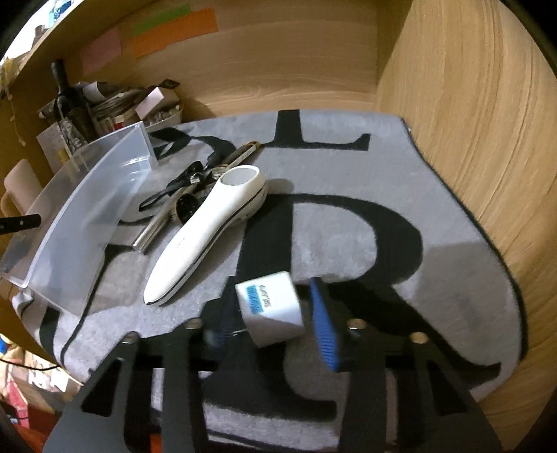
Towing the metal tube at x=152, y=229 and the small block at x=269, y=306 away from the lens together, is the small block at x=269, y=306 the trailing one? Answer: yes
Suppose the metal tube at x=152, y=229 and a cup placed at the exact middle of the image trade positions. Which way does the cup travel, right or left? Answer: left
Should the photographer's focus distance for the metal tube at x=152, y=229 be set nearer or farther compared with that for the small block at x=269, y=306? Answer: farther
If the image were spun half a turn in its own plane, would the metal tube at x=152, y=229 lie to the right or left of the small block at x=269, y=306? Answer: right
